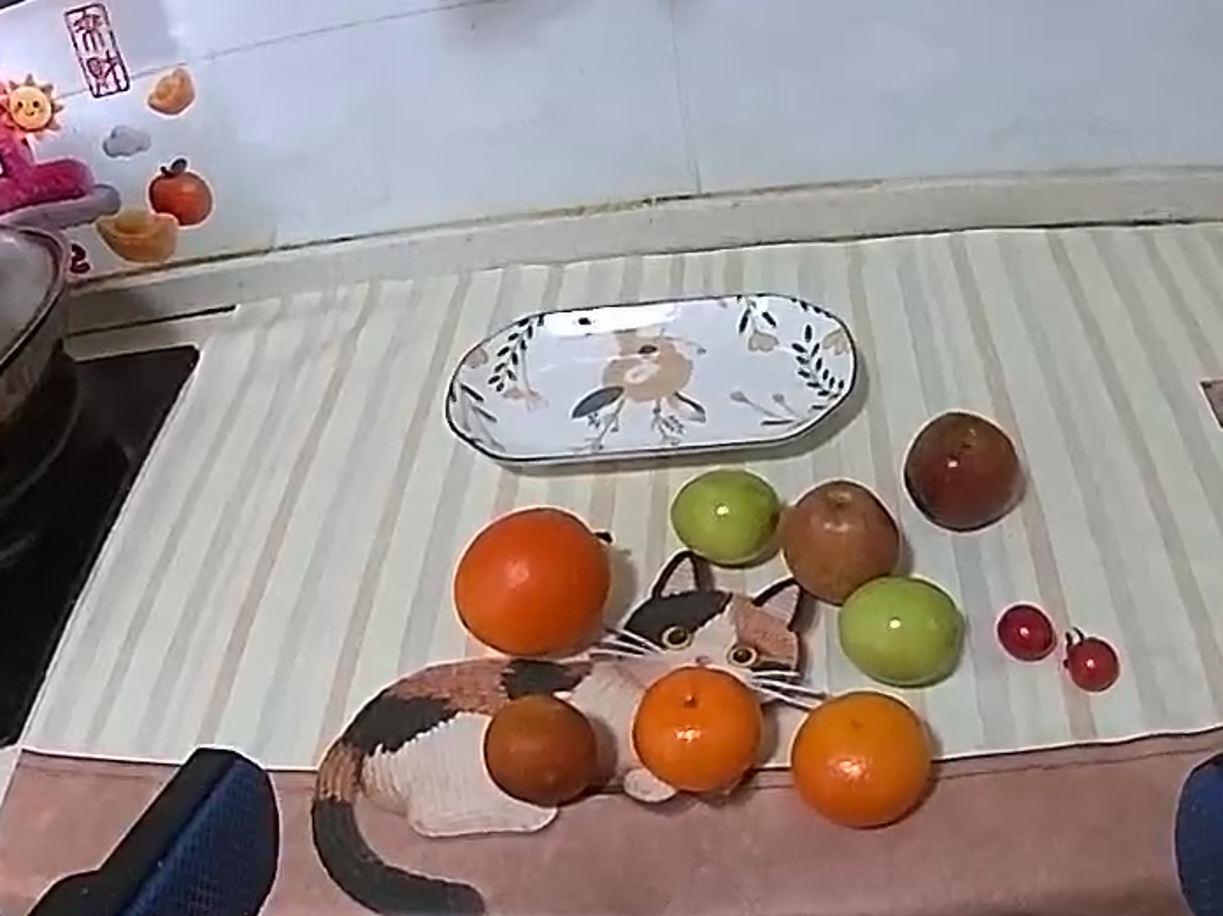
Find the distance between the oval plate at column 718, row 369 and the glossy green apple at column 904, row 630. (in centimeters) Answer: 27.7 cm
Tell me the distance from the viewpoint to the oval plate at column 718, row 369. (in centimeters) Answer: 74.9 cm
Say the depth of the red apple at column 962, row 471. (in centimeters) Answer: 59.9 cm
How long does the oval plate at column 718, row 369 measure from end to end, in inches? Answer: 11.0 in
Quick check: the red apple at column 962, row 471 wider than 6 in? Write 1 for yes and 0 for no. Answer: 0
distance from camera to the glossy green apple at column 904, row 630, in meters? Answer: 0.533 m
